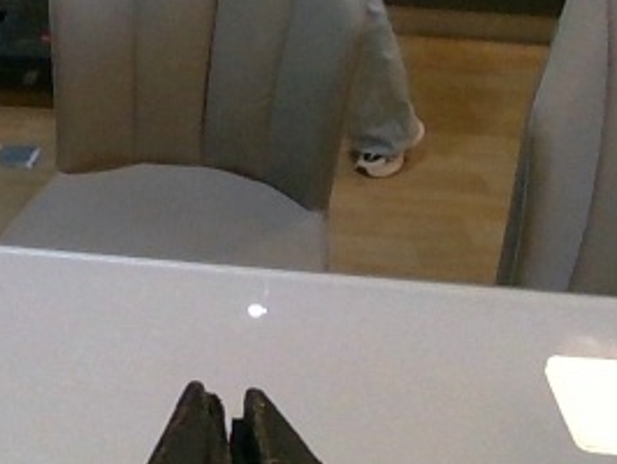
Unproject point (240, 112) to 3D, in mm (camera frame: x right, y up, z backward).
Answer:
(-99, 171, -1323)

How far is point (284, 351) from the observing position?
2.286ft

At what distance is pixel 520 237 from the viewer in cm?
119.7

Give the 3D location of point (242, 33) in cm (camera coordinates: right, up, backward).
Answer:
(-9.2, 27.0, -126.3)

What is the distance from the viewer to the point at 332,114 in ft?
4.192

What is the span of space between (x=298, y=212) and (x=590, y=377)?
0.706 meters

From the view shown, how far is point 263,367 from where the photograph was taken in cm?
67.7

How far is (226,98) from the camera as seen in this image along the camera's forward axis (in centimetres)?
131.4

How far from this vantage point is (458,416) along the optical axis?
660mm

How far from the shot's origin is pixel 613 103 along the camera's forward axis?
3.873 feet

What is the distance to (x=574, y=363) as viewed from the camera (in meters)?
0.730

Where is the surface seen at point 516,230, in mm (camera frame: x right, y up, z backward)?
(248, 2, -1196)

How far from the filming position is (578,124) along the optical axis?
1.154 meters
